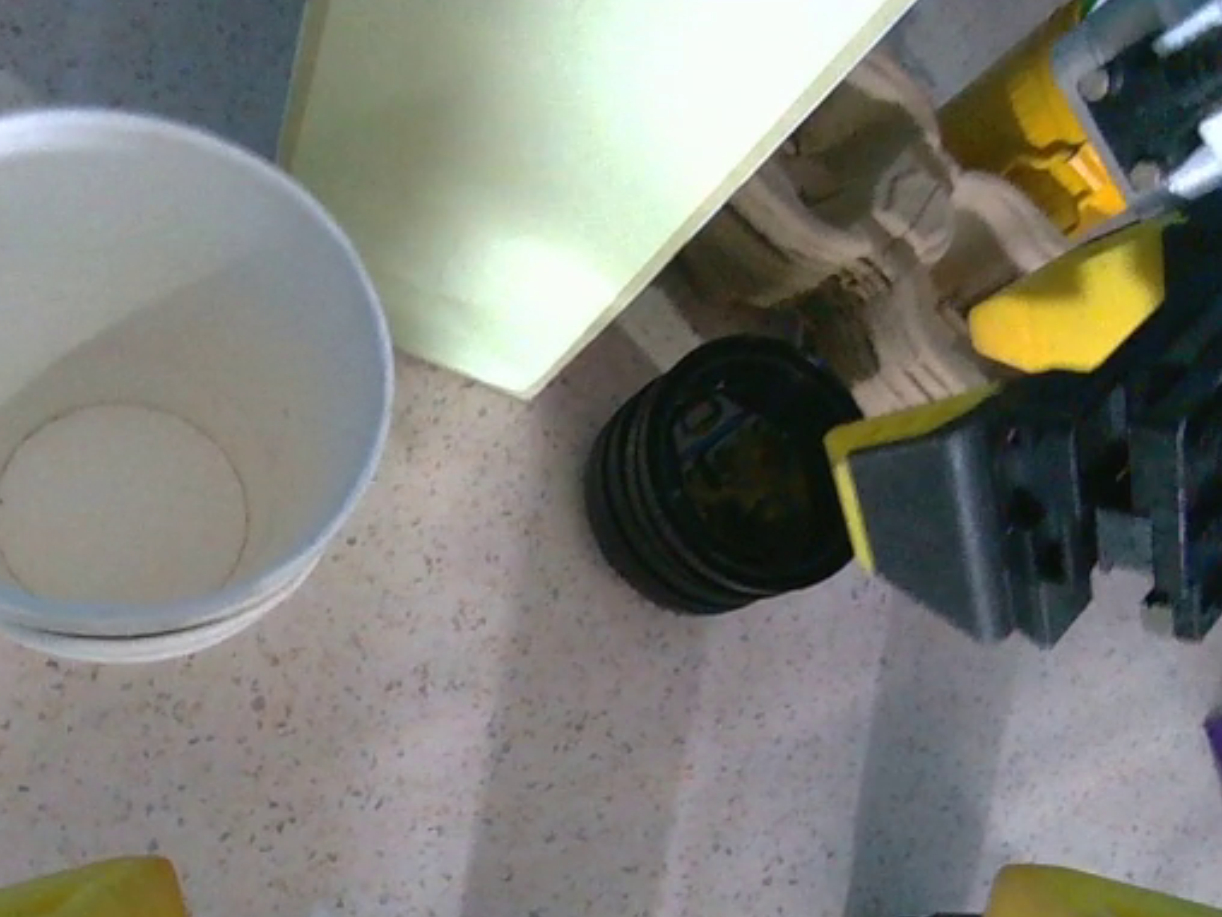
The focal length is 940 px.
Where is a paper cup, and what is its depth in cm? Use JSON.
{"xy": [95, 364], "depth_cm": 22.5}
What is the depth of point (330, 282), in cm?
17.5
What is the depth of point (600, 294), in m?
0.285
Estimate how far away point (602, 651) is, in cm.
35.4
